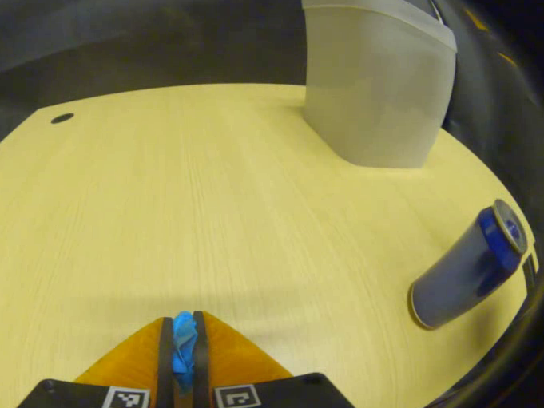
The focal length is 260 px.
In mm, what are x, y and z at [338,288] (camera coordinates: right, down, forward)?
(61, 77, 201)

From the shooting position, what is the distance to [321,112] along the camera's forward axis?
1.281ft

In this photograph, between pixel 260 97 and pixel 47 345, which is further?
pixel 260 97

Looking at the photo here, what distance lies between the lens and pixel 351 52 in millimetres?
267

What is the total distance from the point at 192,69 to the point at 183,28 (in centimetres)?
13.2

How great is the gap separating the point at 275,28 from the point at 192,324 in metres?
0.713

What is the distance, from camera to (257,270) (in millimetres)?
201

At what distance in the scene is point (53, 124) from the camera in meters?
0.364

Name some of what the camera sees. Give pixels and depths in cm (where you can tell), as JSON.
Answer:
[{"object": "wooden desktop", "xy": [147, 209], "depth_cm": 22.9}, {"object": "crumpled paper", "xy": [184, 349], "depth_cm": 9.6}, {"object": "garbage bin", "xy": [371, 89], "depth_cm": 27.6}, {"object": "pop can", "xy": [470, 265]}]

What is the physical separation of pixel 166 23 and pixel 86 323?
689 millimetres

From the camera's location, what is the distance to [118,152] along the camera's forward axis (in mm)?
302

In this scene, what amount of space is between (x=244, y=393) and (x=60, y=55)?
78.1cm

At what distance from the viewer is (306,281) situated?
0.201 meters

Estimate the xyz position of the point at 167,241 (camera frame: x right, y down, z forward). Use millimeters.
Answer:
(-89, 38, 205)

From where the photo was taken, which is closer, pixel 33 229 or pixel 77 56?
pixel 33 229

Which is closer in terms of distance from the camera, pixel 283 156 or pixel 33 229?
pixel 33 229

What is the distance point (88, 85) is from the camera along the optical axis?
0.478 metres

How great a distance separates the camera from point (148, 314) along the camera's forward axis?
0.151 metres
